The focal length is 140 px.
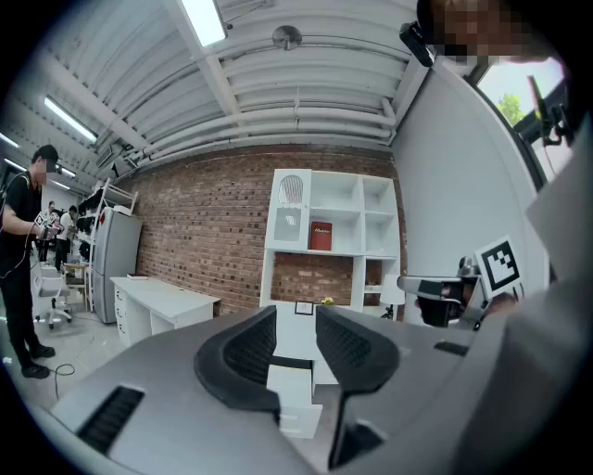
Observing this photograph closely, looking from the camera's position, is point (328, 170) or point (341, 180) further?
point (328, 170)

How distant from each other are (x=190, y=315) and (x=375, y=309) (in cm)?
150.6

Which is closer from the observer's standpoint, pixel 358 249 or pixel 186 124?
pixel 358 249

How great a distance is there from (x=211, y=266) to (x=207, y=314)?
0.476 m

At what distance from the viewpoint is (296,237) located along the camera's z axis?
0.973 m

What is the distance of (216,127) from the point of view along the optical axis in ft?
4.361

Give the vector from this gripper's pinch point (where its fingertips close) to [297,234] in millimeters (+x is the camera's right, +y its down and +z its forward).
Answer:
(10, -69, 868)

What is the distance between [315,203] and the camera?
127.0cm

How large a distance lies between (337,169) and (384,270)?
1130mm

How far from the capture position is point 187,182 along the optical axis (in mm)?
1565

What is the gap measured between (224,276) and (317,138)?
185.9 centimetres

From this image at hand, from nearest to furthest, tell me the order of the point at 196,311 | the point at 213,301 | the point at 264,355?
1. the point at 264,355
2. the point at 196,311
3. the point at 213,301

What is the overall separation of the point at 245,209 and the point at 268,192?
11.78 inches

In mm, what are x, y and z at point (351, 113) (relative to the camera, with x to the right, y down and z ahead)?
(545, -1190, 1045)

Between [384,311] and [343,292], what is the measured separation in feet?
1.298

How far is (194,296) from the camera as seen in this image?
1144mm

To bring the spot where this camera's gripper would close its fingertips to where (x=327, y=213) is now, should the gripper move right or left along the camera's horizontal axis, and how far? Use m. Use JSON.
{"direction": "right", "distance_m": 0.251}

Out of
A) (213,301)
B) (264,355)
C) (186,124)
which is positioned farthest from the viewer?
(186,124)

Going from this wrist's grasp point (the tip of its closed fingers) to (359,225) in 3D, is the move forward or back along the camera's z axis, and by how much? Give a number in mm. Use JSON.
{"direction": "forward", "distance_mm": 894}

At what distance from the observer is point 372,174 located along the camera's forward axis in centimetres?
138.2

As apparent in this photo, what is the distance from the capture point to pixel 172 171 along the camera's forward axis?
1653 millimetres

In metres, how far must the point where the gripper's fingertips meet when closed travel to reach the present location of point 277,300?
1.229

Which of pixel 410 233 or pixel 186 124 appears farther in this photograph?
pixel 186 124

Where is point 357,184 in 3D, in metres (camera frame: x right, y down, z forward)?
(0.526, -0.445, 1.096)

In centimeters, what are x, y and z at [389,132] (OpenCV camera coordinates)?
(101.0, -111.8, 112.6)

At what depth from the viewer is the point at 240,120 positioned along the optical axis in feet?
3.762

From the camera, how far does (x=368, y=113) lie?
103.2cm
